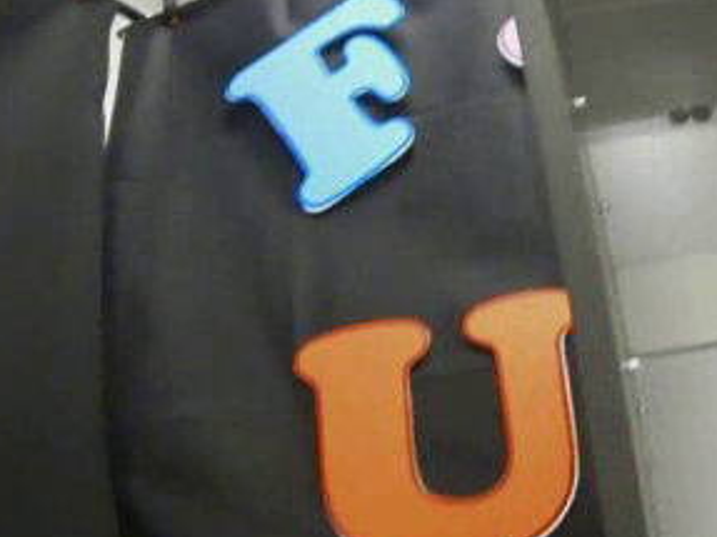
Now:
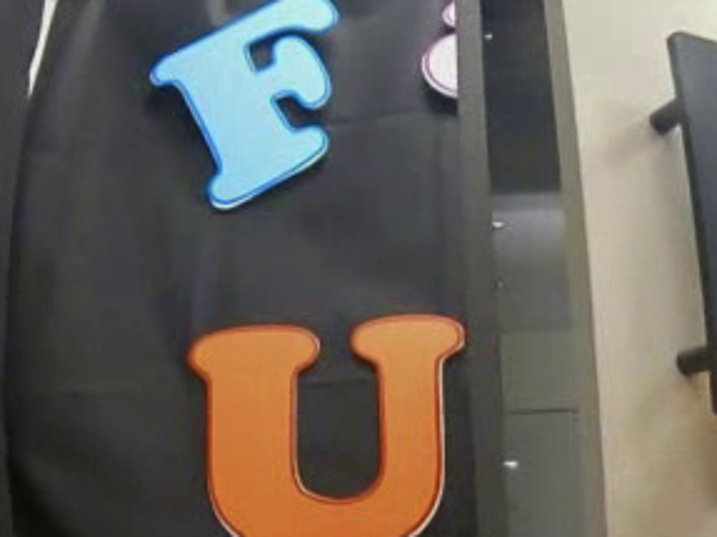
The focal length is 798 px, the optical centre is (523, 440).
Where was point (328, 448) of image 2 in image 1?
[449, 443]
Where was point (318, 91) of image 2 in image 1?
[396, 83]
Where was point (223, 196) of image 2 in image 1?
[313, 199]
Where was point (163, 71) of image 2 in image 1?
[237, 87]
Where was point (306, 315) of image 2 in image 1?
[412, 307]
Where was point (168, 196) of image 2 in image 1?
[258, 208]
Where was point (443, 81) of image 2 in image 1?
[515, 52]
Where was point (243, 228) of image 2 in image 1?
[338, 229]
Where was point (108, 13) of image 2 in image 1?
[175, 43]
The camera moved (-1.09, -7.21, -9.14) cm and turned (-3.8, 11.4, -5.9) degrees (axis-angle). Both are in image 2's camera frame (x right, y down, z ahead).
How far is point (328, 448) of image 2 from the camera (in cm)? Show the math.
Match in image 1: (449, 443)
Lens distortion: small
Corrected for the turn = (449, 443) rotated by (3.8, -11.4, 5.9) degrees = (286, 373)
Parallax in y = 373 - 448 = -75 px
Pixels from centre = 373 - 440 = -67 px
Depth = (focal length * move down - pixels from centre * move ahead) / parallax = (798 * (-7.21) - (-67) * (-9.14)) / (-75) = (-5753.58 - 612.38) / (-75) = -6365.96 / (-75) = 84.9 cm
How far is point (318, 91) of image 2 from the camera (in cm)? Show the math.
Match in image 1: (396, 83)
Lens distortion: too large to triangulate
Depth ~ 89.4 cm
